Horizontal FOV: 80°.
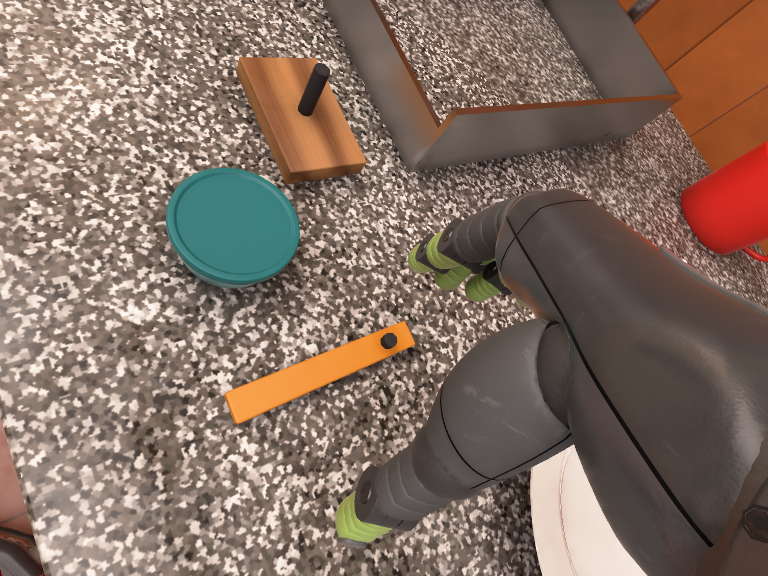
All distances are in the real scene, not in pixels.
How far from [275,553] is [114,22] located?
49.5 cm

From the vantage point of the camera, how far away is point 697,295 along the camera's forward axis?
8.1cm

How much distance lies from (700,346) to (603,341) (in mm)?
15

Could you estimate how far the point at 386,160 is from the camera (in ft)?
1.74

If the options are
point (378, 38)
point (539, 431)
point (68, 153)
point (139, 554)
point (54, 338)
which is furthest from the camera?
point (378, 38)

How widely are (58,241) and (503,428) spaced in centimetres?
37.3

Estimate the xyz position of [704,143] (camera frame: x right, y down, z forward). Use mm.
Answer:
(996, -449, 1413)

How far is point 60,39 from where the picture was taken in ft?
1.33

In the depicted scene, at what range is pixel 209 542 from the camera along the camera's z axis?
1.035ft

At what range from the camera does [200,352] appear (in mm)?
360

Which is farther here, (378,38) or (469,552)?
(378,38)

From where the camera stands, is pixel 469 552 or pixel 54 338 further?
pixel 469 552

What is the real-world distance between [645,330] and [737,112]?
1.68m

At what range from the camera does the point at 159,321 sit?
35.5cm

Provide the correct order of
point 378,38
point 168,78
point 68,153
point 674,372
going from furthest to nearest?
1. point 378,38
2. point 168,78
3. point 68,153
4. point 674,372

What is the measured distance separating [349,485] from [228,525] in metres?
0.10

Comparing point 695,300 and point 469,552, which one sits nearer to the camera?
point 695,300

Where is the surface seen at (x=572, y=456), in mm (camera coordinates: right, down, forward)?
(171, 153, 412)

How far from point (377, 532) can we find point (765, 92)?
5.468 feet

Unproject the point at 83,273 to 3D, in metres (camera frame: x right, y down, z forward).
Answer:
(-0.227, -0.011, 0.344)

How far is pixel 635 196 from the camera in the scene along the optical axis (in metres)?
0.75

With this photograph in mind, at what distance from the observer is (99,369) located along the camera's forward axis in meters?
0.33

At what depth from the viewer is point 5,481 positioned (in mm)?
937
